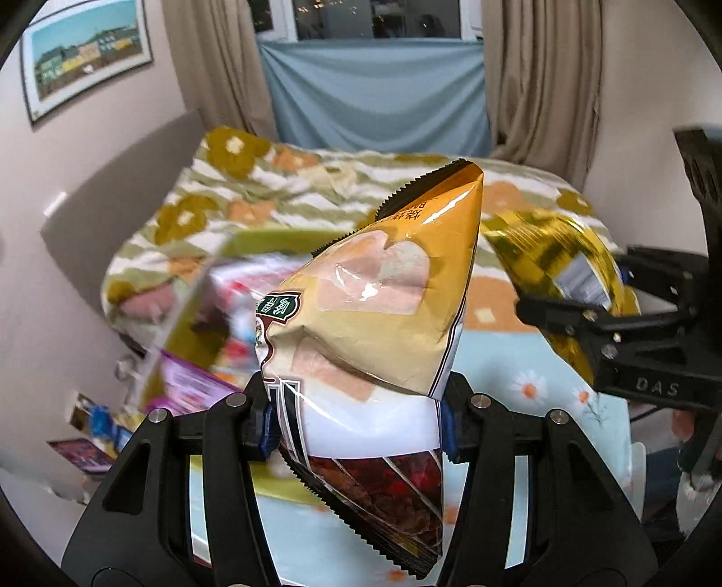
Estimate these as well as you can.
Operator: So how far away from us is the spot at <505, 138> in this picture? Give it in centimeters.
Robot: 105.6 centimeters
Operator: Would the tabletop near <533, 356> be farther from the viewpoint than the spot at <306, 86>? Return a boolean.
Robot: false
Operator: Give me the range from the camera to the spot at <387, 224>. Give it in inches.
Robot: 3.2 inches
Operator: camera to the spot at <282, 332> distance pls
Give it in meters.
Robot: 0.075 meters
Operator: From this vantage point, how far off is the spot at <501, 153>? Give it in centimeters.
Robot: 109.5 centimeters
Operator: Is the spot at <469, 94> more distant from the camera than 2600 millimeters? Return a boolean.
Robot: false
